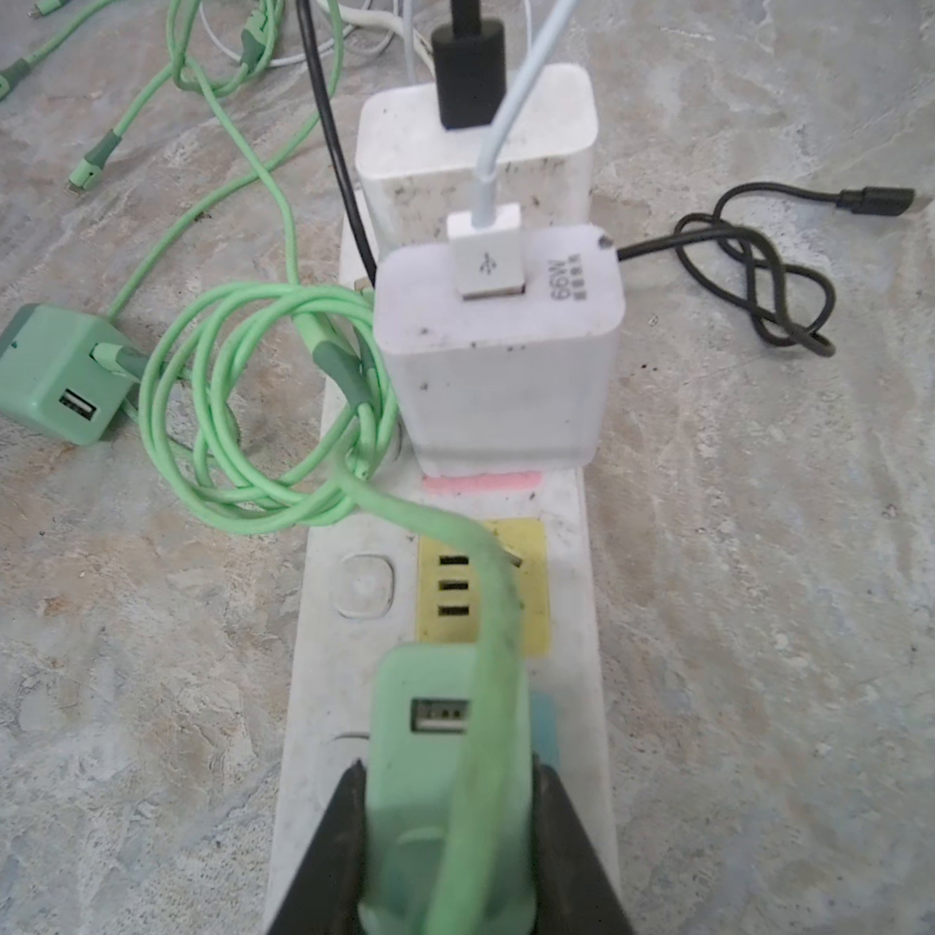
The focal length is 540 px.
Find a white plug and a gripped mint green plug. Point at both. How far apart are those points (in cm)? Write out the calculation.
White plug: at (489, 250), depth ≈ 11.3 cm
Gripped mint green plug: at (44, 380), depth ≈ 18.5 cm
Offset across the image ≈ 15.0 cm
Depth offset = 18.5 - 11.3 = 7.2 cm
Total distance = √(offset across the image² + depth offset²) = √(15.0² + 7.2²) = 16.6 cm
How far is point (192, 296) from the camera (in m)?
0.23
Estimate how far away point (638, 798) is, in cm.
14.2
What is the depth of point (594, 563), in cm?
16.6
